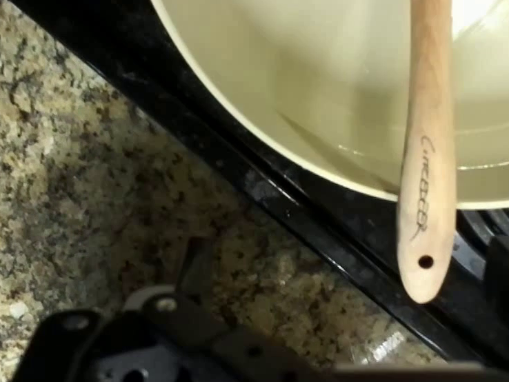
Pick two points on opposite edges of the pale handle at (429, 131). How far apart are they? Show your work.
Real span ≈ 1.8 cm
Opposite edges: (407, 131), (454, 131)
Apparent span = 454 − 407 = 47 px
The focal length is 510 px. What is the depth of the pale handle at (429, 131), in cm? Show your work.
Depth = focal length × real span / apparent span = 510 × 1.8 / 47 = 19.5 cm
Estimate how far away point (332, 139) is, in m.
0.244
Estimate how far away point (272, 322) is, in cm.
38.4
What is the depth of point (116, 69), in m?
0.270
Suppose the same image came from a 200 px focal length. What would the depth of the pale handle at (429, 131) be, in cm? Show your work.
Depth = focal length × real span / apparent span = 200 × 1.8 / 47 = 7.7 cm
